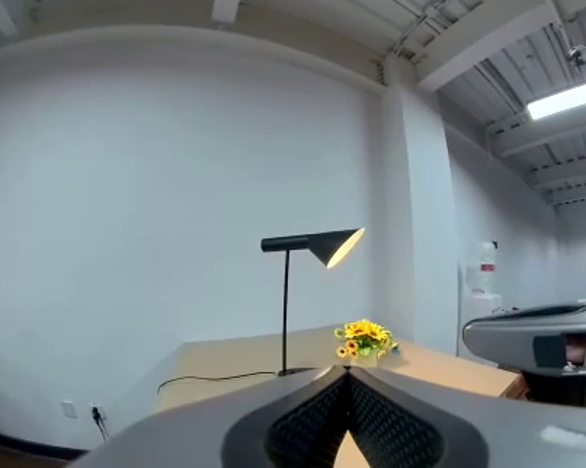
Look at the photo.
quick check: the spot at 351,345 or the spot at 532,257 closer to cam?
the spot at 351,345
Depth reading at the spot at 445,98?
approximately 1.88 m
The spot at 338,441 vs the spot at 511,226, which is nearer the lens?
the spot at 338,441
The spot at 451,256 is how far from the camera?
approximately 1.30 m
